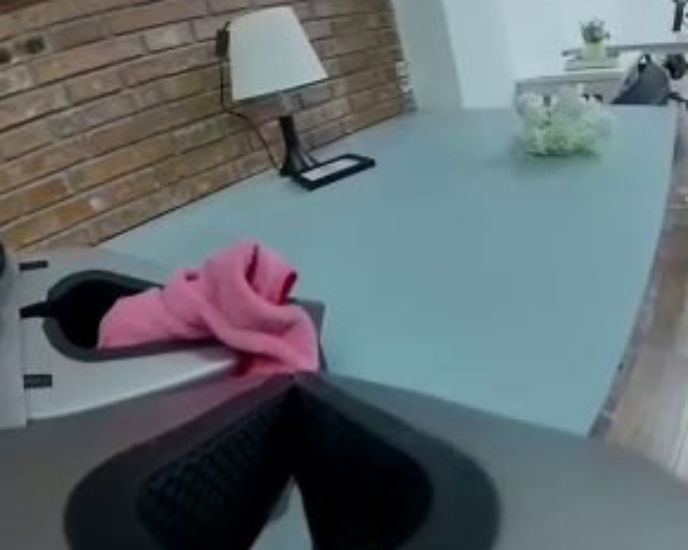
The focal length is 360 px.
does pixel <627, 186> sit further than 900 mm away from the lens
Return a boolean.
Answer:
False
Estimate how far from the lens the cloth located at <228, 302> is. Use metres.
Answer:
0.155 m
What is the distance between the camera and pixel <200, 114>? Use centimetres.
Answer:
70.7 cm
